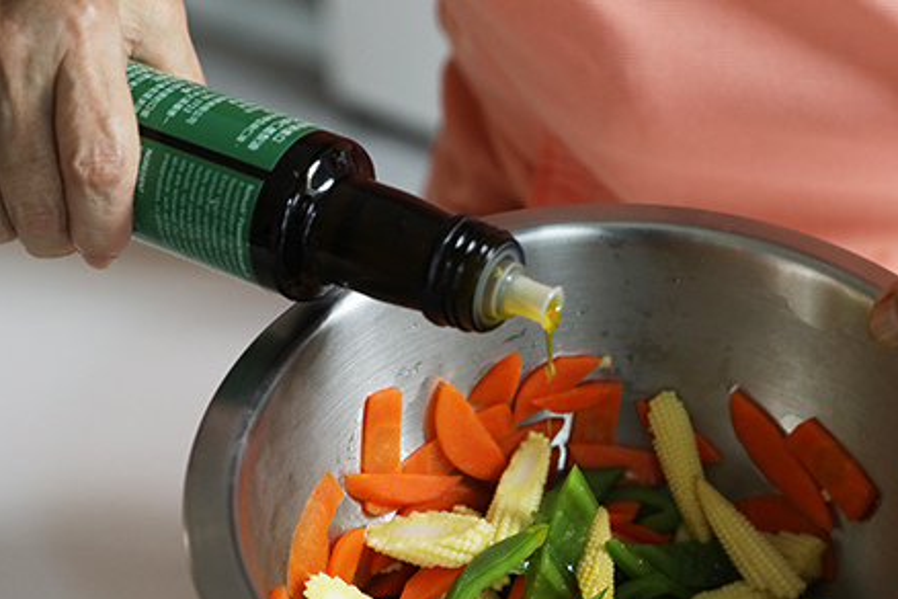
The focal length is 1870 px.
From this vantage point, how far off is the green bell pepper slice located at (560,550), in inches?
About 23.2 in
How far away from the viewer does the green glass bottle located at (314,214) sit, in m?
About 0.524 m
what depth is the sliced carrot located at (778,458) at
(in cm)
About 61.9 cm
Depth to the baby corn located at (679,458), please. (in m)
About 0.618 m
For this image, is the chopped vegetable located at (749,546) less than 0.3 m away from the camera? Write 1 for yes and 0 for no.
0
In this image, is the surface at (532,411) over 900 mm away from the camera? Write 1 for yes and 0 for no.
0
